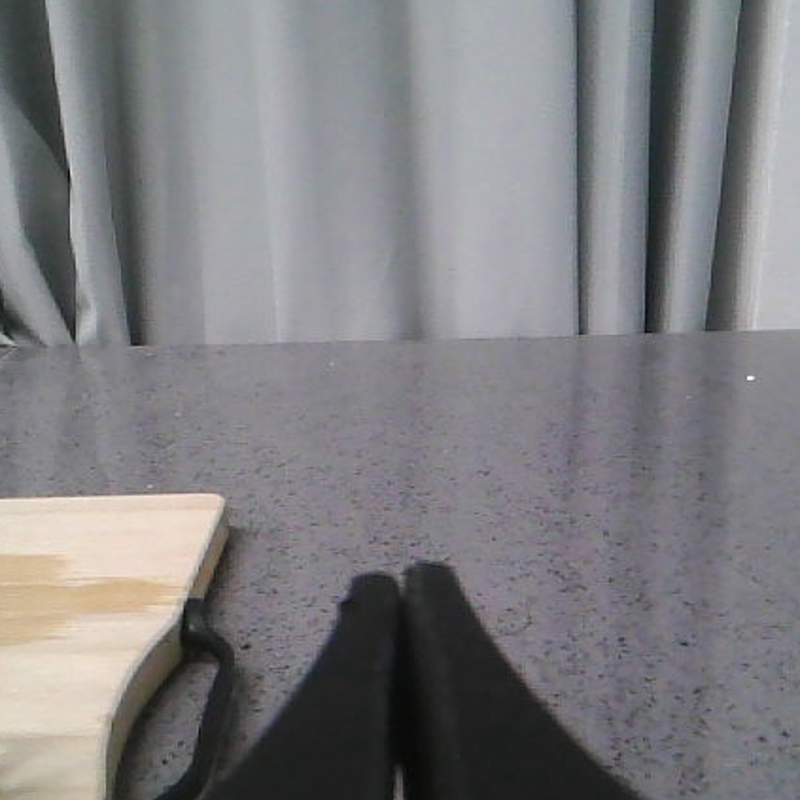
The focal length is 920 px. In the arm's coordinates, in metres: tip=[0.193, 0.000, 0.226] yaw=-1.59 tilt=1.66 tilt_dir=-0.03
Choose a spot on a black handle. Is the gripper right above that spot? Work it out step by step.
Black handle: at (218, 713)
Going straight down, the gripper lands: below the image
Error right in the image: about -0.060 m
Error up in the image: about 0.130 m
Image right, in the arm's axes = (cos(yaw), sin(yaw)) = (cos(-1.59), sin(-1.59)) = (-0.019, -1.000)
Image up, in the arm's axes = (-sin(yaw), cos(yaw)) = (1.000, -0.019)
Move = error right * image right + error up * image up = -0.060 * (-0.019, -1.000) + 0.130 * (1.000, -0.019) = (0.131, 0.058) m
New position = tip + move = (0.193, 0.000) + (0.131, 0.058) = (0.324, 0.058) m
Distance to move = sqrt(0.131^2 + 0.058^2) = 0.143 m
Lined up (within 0.02 m)? 0.143 >= 0.02, so no
